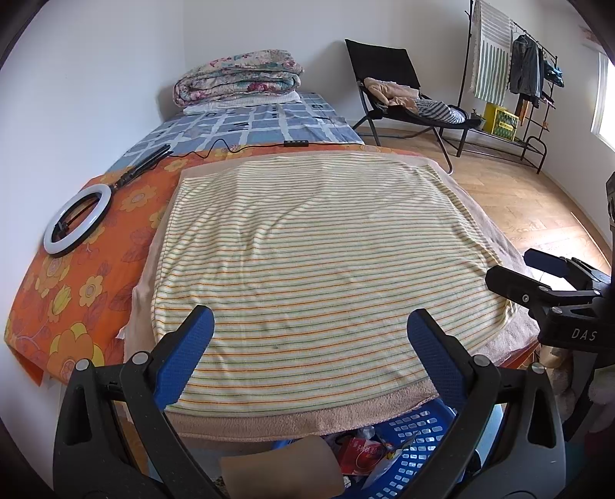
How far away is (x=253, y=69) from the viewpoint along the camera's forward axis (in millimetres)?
978

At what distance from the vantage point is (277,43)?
1.263 m

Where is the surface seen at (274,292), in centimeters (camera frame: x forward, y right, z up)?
(27.1, -4.0, -5.9)

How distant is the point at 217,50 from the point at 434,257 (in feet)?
6.178

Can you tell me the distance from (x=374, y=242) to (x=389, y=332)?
13.9 cm

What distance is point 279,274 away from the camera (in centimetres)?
29.0

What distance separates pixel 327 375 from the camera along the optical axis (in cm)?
20.6

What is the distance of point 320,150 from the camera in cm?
54.1

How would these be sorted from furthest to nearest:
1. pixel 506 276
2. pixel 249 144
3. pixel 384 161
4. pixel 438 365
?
pixel 249 144 > pixel 384 161 > pixel 506 276 > pixel 438 365

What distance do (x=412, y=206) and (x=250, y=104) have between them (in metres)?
1.126

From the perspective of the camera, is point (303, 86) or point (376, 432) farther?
point (303, 86)

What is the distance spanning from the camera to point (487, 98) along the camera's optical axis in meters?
1.225

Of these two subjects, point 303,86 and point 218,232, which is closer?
point 218,232

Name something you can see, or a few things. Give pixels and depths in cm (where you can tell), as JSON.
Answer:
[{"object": "folded quilt", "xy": [238, 77], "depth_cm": 101.3}, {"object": "clothes rack", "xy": [537, 140]}, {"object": "blue plastic basket", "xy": [418, 426], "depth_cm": 25.6}, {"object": "orange flowered sheet", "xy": [77, 276]}, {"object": "red wrapper", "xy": [361, 454]}, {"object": "black chair", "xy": [388, 77], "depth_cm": 127.8}]

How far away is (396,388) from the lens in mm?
193

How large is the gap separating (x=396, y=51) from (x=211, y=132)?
61.71 inches

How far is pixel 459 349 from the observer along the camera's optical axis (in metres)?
0.070

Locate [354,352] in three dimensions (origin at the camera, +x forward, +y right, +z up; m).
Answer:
(0.224, 0.048, -0.115)
